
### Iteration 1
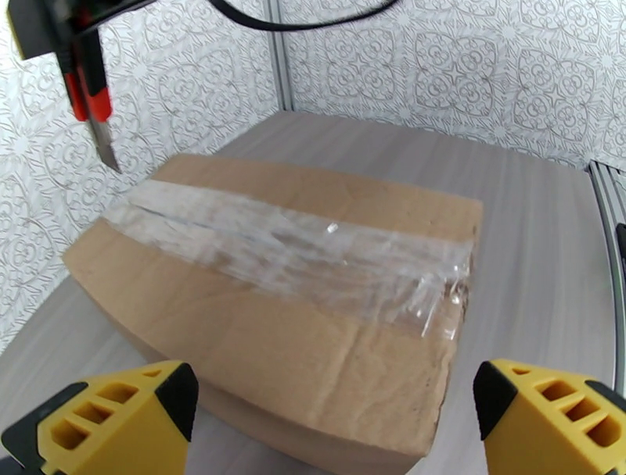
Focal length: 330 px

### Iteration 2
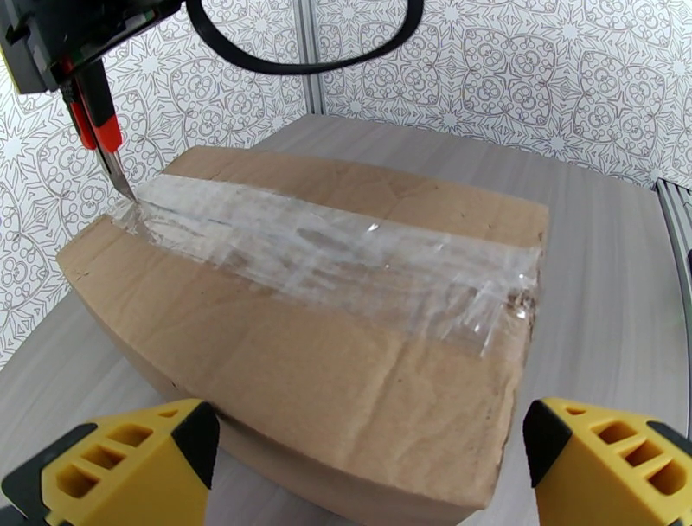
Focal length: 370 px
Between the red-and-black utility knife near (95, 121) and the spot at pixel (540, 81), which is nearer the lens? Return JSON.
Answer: {"answer": "red-and-black utility knife near (95, 121)"}
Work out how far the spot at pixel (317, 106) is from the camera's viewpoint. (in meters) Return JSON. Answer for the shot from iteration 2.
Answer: {"answer_m": 0.756}
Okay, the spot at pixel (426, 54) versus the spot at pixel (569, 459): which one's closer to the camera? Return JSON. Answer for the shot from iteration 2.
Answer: {"answer": "spot at pixel (569, 459)"}
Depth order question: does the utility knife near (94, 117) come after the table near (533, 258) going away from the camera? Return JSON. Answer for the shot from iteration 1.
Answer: {"answer": false}
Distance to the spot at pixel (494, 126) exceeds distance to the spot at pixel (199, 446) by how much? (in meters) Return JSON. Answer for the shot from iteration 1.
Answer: {"answer_m": 0.372}
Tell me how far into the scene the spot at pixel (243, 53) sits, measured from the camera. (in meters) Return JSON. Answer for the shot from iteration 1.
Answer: {"answer_m": 0.634}
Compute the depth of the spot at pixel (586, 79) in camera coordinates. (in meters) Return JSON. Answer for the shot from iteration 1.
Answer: {"answer_m": 0.410}
